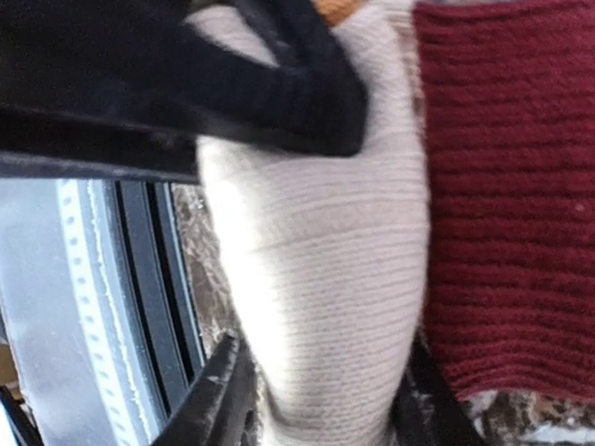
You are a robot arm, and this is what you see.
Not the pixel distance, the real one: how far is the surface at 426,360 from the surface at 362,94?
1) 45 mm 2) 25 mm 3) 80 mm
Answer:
1) 45 mm
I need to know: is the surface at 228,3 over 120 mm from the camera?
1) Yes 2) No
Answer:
2) No
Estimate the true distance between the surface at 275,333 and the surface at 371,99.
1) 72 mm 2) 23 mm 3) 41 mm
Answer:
3) 41 mm
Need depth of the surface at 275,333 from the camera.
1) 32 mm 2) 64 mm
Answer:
2) 64 mm
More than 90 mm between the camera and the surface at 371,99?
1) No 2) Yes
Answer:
1) No
